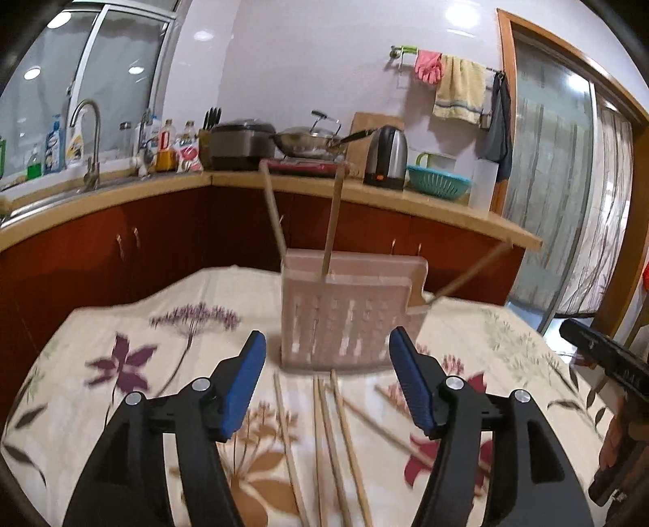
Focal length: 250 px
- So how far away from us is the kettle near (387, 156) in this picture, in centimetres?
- About 73.7 cm.
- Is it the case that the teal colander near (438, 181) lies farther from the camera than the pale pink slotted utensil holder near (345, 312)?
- Yep.
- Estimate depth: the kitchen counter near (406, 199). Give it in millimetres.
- About 633 mm.
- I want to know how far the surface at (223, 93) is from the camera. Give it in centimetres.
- About 121.3 cm.
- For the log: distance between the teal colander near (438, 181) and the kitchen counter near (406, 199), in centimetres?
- About 31.6 cm.
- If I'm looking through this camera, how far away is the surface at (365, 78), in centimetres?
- About 96.9 cm.
